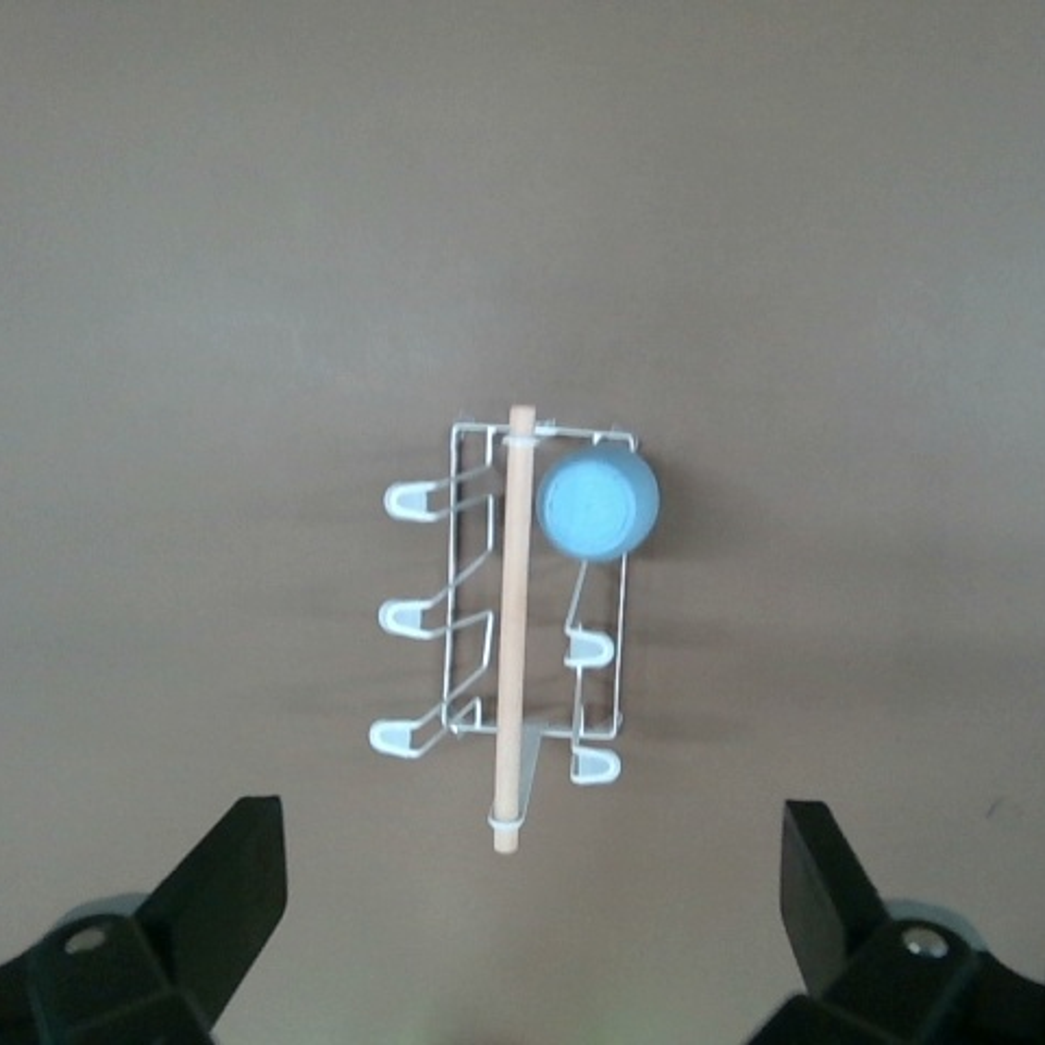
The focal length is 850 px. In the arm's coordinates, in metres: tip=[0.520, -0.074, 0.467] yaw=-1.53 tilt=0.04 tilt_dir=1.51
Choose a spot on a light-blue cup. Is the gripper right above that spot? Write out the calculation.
Light-blue cup: pixel (601, 499)
Going straight down, the gripper lands at: (595, 561)
Error right in the image ≈ 0.008 m
Error up in the image ≈ 0.054 m
Image right, in the arm's axes = (cos(yaw), sin(yaw)) = (cos(-1.53), sin(-1.53)) = (0.041, -0.999)
Image up, in the arm's axes = (-sin(yaw), cos(yaw)) = (0.999, 0.041)
Move = error right · image right + error up · image up = 0.008 · (0.041, -0.999) + 0.054 · (0.999, 0.041) = (0.054, -0.006) m
New position = tip + move = (0.520, -0.074) + (0.054, -0.006) = (0.574, -0.080) m
Distance to move = √(0.054² + (-0.006)²) = 0.054 m
Lined up (within 0.02 m)? 0.054 ≥ 0.02, so no
